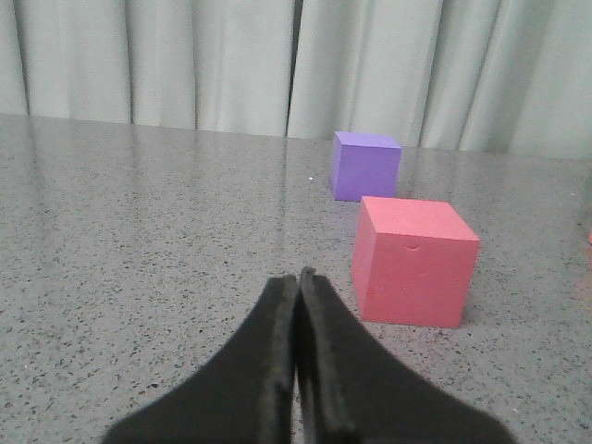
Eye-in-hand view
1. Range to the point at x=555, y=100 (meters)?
The depth is 0.715 m.
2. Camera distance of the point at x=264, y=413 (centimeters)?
Depth: 6.2 cm.
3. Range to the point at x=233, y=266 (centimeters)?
32.4 cm from the camera.
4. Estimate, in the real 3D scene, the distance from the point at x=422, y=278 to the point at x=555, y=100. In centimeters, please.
Straight line: 59.6 cm.
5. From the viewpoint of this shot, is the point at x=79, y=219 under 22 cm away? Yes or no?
No.
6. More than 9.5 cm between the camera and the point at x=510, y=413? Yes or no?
Yes.
